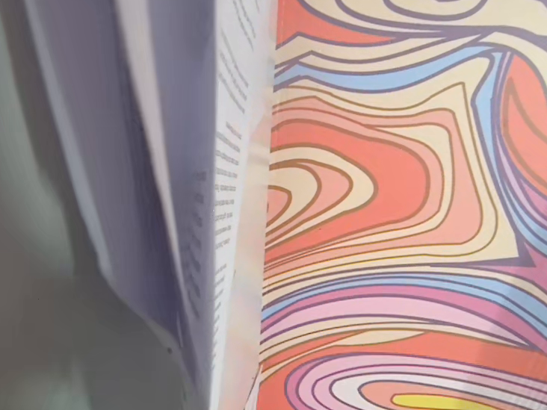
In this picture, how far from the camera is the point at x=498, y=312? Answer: 0.595 meters.
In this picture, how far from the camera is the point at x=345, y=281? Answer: 0.590 meters.
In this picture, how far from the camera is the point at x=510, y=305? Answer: 0.587 meters.
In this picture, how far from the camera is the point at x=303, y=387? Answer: 0.700 meters.
